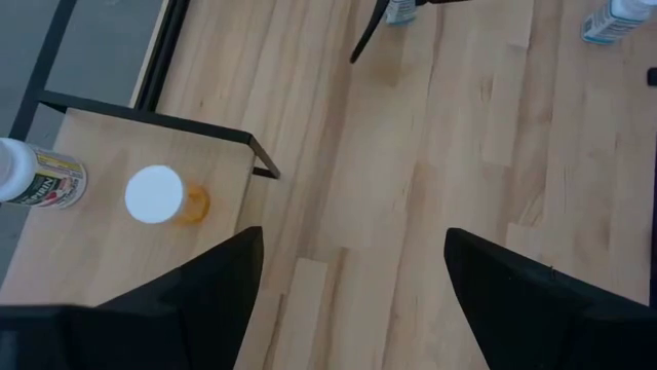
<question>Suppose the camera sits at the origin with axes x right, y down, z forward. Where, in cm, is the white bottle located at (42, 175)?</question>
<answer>[-23.4, -1.0, 26.7]</answer>
